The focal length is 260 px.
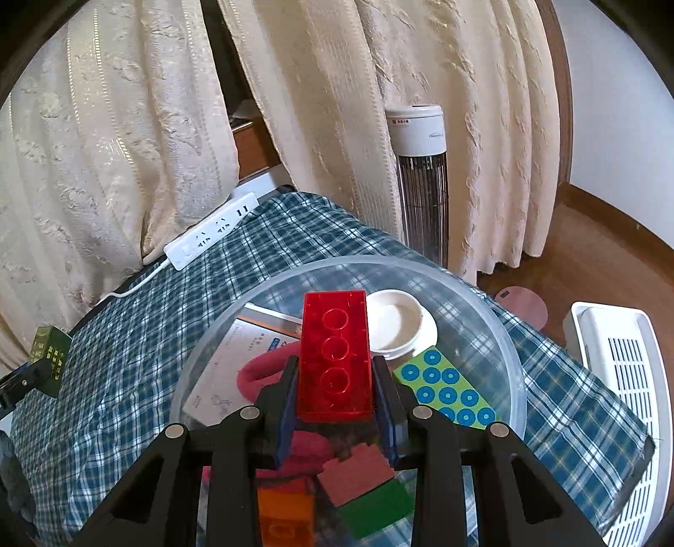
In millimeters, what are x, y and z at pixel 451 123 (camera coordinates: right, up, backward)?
(304, 466, -537)

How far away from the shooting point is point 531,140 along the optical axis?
2.100 ft

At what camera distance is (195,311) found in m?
0.275

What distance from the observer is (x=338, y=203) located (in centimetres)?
53.1

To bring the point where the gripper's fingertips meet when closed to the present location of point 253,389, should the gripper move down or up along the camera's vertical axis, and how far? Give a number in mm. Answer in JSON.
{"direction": "down", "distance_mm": 19}

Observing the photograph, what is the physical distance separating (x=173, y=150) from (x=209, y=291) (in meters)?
0.213

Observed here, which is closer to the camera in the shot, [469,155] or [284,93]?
[284,93]

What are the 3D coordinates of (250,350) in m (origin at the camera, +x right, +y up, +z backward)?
(-0.062, -0.039, -0.173)

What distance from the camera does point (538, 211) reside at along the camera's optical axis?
0.884 m

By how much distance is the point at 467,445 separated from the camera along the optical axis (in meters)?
0.062

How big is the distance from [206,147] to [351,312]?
0.350m

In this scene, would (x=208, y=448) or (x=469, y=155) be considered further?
(x=469, y=155)

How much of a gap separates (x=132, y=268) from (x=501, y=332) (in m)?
0.572

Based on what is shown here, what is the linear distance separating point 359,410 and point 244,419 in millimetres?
46

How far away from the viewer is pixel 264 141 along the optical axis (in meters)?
0.443

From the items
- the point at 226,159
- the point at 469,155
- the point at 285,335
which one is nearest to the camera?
the point at 285,335

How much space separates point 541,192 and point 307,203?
108.0 cm

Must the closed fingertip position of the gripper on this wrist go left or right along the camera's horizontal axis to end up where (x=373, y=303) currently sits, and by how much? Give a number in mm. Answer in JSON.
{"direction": "right", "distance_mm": 23}

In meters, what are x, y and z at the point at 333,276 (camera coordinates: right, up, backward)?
(-0.004, 0.017, -0.224)

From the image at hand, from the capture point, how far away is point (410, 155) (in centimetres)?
43.4

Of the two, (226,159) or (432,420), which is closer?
(432,420)

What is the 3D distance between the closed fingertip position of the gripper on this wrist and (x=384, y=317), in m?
0.063

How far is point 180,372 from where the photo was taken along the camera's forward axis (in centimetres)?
21.1

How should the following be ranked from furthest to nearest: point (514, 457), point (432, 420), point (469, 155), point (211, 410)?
point (469, 155), point (211, 410), point (432, 420), point (514, 457)

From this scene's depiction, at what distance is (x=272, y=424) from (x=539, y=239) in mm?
1413

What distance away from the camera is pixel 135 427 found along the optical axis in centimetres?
17.2

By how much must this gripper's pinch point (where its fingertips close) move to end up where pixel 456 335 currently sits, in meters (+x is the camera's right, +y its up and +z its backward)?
(0.082, 0.008, -0.040)
